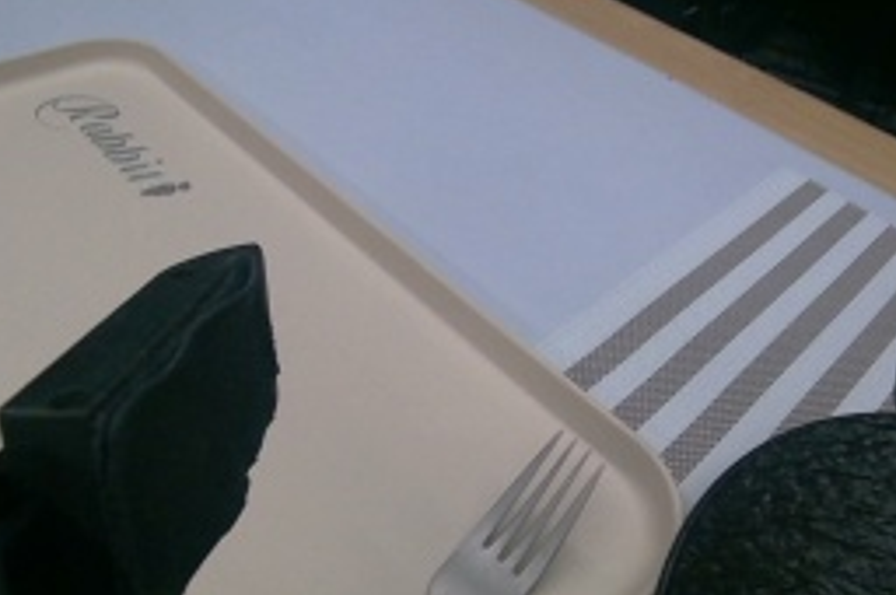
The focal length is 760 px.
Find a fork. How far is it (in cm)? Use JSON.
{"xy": [498, 558], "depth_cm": 22.1}
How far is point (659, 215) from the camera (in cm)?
36.1
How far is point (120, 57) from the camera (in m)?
0.40
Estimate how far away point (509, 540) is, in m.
0.23
